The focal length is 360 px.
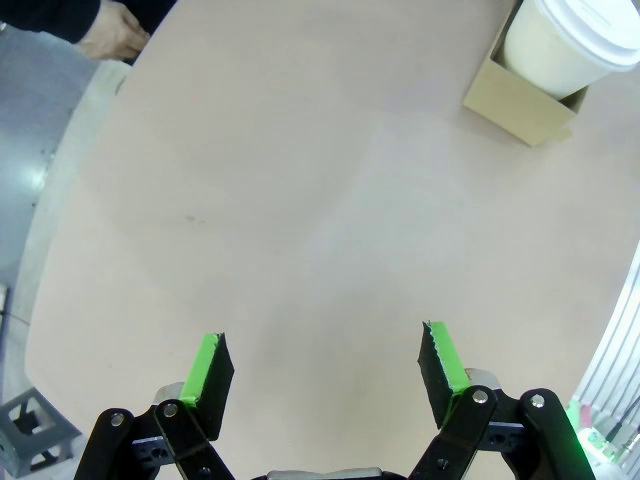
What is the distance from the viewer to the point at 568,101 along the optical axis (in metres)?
0.222

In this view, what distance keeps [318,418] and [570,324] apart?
0.878 feet

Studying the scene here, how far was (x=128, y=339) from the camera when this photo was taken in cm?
35.0

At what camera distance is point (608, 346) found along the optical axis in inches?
16.23

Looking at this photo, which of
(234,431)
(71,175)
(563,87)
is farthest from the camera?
(71,175)

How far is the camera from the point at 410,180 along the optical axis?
0.319m

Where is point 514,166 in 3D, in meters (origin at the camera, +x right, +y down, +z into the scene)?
(0.186, -0.075, 0.306)

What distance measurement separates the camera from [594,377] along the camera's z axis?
41.3 cm

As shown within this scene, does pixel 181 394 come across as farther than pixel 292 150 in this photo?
No

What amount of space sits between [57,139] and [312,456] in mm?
1744

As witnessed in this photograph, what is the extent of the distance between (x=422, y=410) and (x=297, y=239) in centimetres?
20.2

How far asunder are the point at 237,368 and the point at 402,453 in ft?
0.606

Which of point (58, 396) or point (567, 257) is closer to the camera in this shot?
point (567, 257)

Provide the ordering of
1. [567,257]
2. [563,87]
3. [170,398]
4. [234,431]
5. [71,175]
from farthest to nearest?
[71,175], [234,431], [567,257], [563,87], [170,398]

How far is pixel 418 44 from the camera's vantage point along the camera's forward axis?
1.049 feet

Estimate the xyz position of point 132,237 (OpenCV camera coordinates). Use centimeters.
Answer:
(-20.0, -0.8, 35.2)

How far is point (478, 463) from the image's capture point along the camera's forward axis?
30.1cm

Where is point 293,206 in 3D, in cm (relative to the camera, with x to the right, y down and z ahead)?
(-2.4, -3.6, 33.1)

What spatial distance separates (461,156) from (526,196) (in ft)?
0.245

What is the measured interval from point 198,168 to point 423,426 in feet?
1.106

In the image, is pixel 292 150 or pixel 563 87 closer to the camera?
pixel 563 87

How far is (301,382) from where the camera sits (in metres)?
0.326

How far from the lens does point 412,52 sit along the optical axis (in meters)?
0.320
